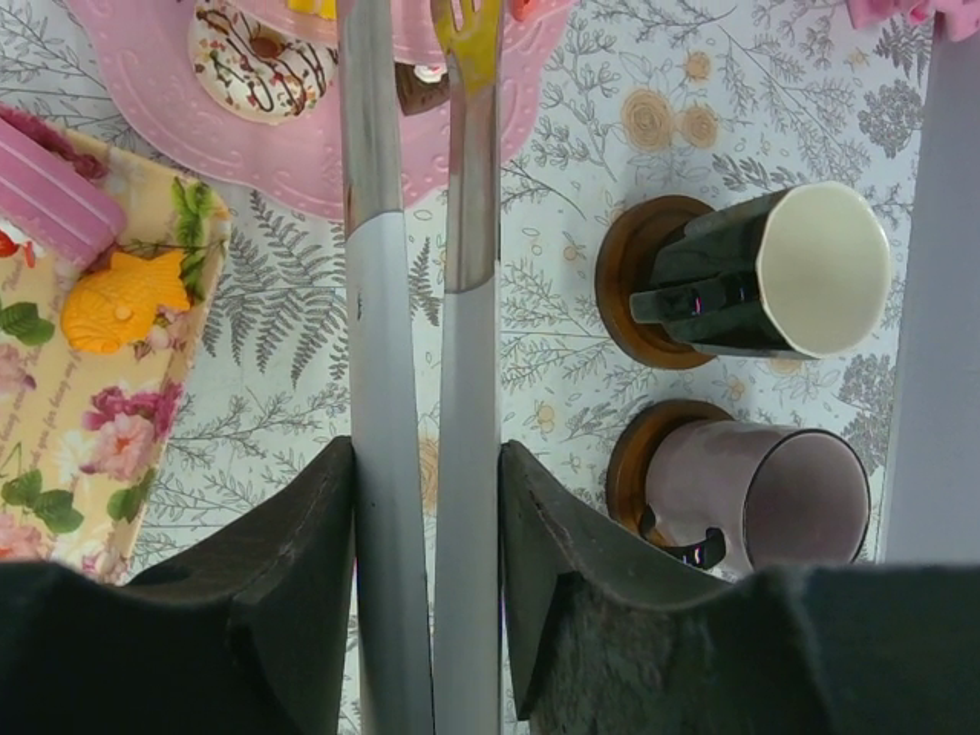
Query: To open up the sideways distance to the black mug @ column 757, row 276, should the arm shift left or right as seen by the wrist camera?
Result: left
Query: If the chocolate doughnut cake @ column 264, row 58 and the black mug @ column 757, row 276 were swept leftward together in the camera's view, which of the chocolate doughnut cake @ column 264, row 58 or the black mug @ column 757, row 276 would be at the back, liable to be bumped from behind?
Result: the black mug
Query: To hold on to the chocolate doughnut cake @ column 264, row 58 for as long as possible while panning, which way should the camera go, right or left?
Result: left
